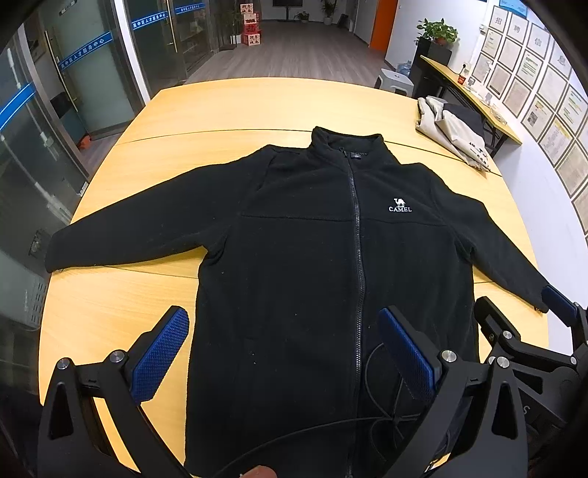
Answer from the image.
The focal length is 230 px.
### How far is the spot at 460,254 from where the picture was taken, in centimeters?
approx. 33.7 cm

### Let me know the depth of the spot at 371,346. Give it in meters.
approx. 0.277 m

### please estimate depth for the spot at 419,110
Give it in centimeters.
approx. 61.2 cm

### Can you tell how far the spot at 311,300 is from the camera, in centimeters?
approx. 31.1 cm

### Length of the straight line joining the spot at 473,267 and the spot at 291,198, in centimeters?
approx. 39.4 cm

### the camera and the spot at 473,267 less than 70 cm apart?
yes

